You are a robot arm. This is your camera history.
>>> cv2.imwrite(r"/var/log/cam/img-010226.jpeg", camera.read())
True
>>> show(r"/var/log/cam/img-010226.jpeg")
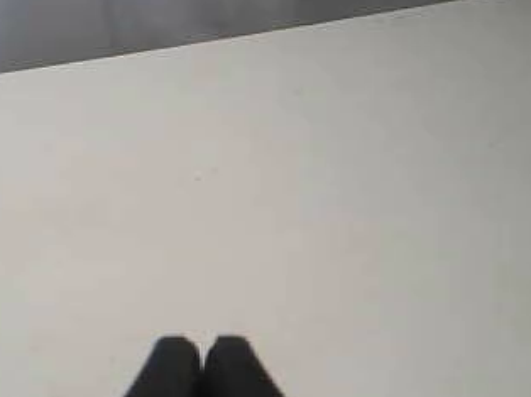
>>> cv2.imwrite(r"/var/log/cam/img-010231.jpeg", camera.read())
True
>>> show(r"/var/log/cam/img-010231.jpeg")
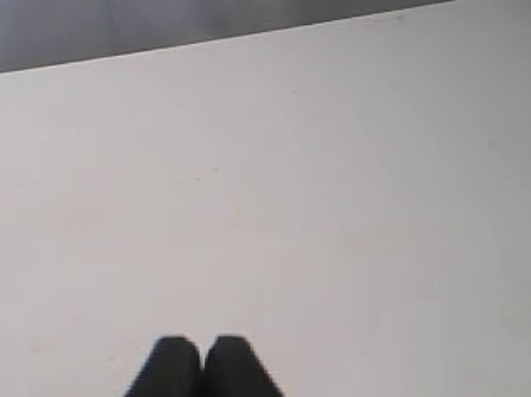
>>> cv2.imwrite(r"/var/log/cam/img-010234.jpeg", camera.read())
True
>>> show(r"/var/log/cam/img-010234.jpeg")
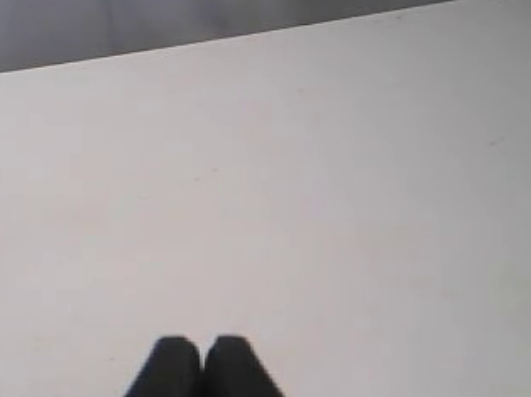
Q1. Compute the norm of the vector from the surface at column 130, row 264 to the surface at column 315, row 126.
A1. 17.6 cm

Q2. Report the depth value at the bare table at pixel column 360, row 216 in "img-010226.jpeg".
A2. 47.1 cm

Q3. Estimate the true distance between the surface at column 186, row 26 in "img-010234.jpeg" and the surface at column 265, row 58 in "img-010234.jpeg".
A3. 28.2 cm

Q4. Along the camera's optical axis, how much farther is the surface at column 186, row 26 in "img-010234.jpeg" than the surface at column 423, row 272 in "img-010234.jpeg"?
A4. 50.0 cm

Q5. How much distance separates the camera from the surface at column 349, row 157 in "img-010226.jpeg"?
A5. 52.6 cm

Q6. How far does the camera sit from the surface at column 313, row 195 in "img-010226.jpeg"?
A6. 49.6 cm

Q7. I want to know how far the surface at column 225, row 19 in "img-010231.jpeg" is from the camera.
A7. 92.8 cm

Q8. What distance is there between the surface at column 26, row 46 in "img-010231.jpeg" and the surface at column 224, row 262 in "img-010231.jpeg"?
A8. 55.8 cm

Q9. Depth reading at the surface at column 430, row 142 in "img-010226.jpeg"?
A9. 53.1 cm

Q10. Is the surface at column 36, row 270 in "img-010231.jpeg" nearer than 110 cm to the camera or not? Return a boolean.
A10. true

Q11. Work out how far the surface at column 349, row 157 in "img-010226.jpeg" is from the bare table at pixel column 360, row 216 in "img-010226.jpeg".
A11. 6.6 cm

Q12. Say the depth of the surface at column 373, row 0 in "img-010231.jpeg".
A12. 94.6 cm

